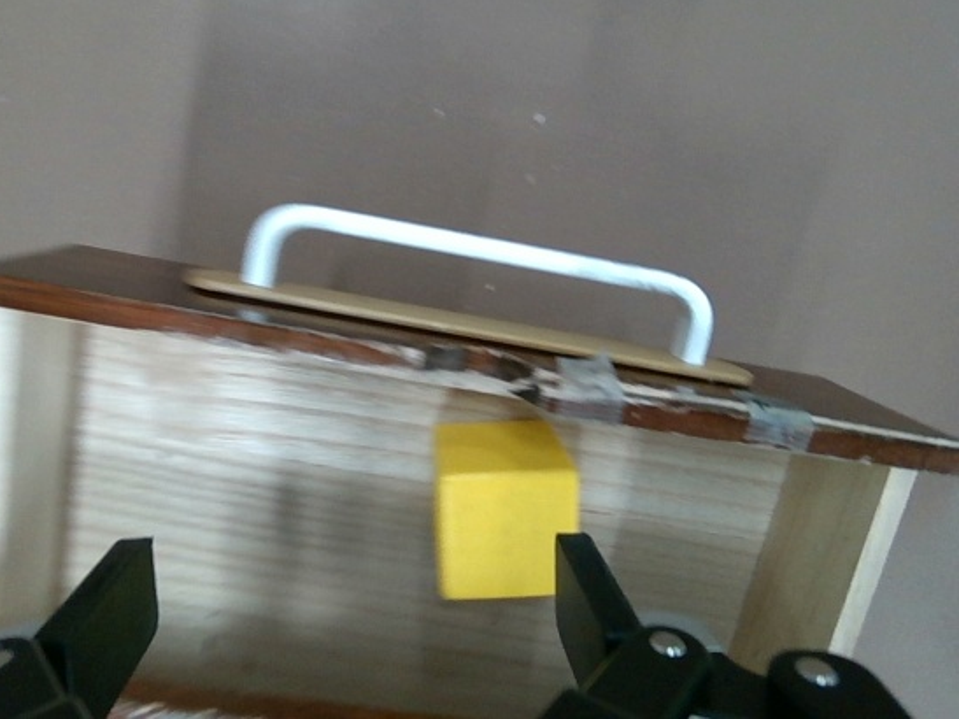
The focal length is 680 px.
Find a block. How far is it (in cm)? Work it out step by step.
Pixel: (505, 509)
Edges: (503, 420), (510, 599)
Size in pixels = √((510 − 503)² + (599 − 420)²) = 179 px
Actual size ≈ 6.4 cm
Depth = focal length × actual size ÷ size in pixels = 680 × 6.4 ÷ 179 = 24.3 cm
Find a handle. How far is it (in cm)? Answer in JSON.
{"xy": [475, 255], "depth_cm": 22.9}
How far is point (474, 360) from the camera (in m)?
0.21
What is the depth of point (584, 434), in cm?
27.4
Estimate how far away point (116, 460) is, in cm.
27.3
